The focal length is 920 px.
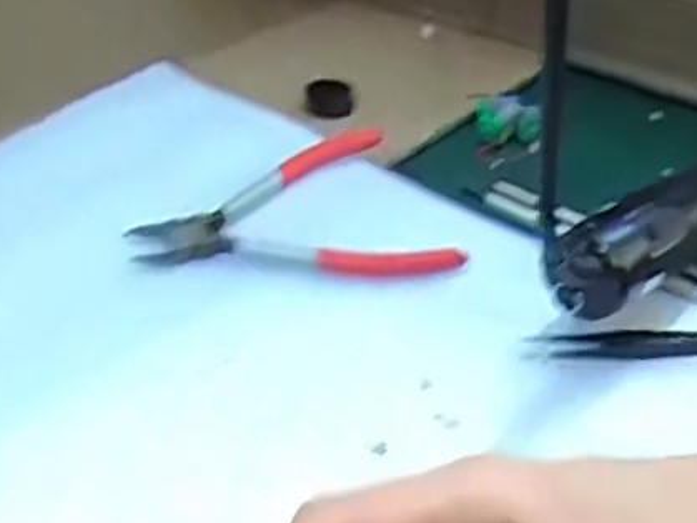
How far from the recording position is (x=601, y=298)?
35.1 centimetres

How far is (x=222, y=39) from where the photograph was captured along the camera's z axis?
0.853 meters

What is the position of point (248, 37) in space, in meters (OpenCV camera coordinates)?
(-0.089, -0.200, 0.835)

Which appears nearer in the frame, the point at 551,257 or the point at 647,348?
the point at 551,257

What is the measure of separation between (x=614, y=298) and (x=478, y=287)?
0.070m

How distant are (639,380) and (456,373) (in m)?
0.080

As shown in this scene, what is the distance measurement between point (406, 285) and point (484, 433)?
9.4 centimetres

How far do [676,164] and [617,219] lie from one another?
0.582ft

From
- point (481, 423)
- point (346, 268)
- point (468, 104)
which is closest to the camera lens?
point (481, 423)

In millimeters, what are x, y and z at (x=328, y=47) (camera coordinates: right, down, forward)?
(-17, -178, 776)

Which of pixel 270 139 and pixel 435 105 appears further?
pixel 435 105

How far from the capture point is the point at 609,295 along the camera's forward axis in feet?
1.150

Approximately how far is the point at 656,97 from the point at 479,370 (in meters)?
0.307

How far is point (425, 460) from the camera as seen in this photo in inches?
13.81

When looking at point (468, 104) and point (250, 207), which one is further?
point (468, 104)

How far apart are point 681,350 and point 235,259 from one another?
19.8 cm

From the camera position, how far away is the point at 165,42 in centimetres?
89.5

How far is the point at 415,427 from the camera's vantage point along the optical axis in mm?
354

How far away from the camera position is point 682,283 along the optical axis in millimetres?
414

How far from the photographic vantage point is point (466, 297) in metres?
0.399

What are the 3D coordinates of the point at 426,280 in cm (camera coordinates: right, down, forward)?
(3.5, 0.9, 41.5)

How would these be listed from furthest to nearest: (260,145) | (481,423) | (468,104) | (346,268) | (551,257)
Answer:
(468,104) → (260,145) → (346,268) → (481,423) → (551,257)

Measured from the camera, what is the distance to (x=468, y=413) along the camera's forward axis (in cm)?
34.5
